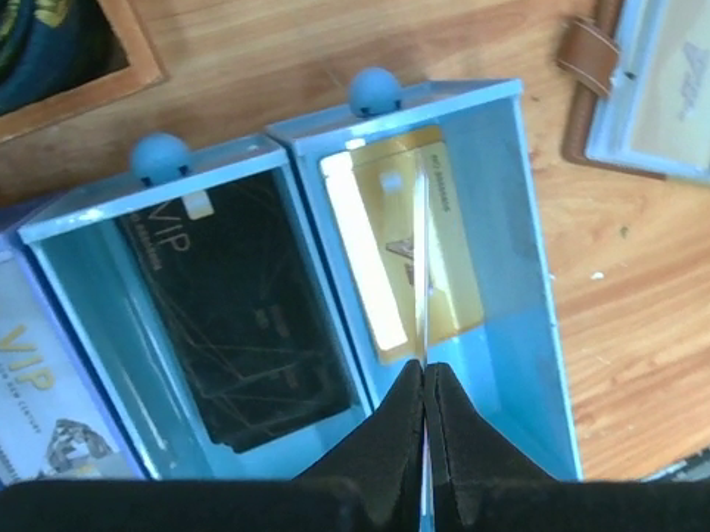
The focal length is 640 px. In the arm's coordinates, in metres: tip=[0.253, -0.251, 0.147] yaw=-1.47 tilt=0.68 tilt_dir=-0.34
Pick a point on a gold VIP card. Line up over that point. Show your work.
Gold VIP card: at (371, 173)
Going straight down, the gripper lands at: (330, 257)
Gap right in the picture ≈ 0.017 m
Gap up in the picture ≈ 0.036 m
Picture right, in the arm's axes = (cos(yaw), sin(yaw)) = (cos(-1.47), sin(-1.47)) = (0.101, -0.995)
Picture up, in the arm's axes = (-sin(yaw), cos(yaw)) = (0.995, 0.101)
Move = gap right × picture right + gap up × picture up = 0.017 × (0.101, -0.995) + 0.036 × (0.995, 0.101) = (0.038, -0.013) m
Goal = tip + move = (0.253, -0.251) + (0.038, -0.013) = (0.291, -0.264) m
Length of the move = √(0.038² + (-0.013)²) = 0.040 m
Lined up before the move (within 0.02 m)? 0.040 ≥ 0.02, so no
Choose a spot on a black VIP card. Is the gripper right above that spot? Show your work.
Black VIP card: at (215, 245)
Going straight down, the gripper lands at: (330, 257)
Gap right in the picture ≈ -0.046 m
Gap up in the picture ≈ 0.011 m
Picture right, in the arm's axes = (cos(yaw), sin(yaw)) = (cos(-1.47), sin(-1.47)) = (0.101, -0.995)
Picture up, in the arm's axes = (-sin(yaw), cos(yaw)) = (0.995, 0.101)
Move = gap right × picture right + gap up × picture up = -0.046 × (0.101, -0.995) + 0.011 × (0.995, 0.101) = (0.006, 0.047) m
Goal = tip + move = (0.253, -0.251) + (0.006, 0.047) = (0.259, -0.204) m
Length of the move = √(0.006² + 0.047²) = 0.047 m
Lined up (within 0.02 m)? 0.047 ≥ 0.02, so no
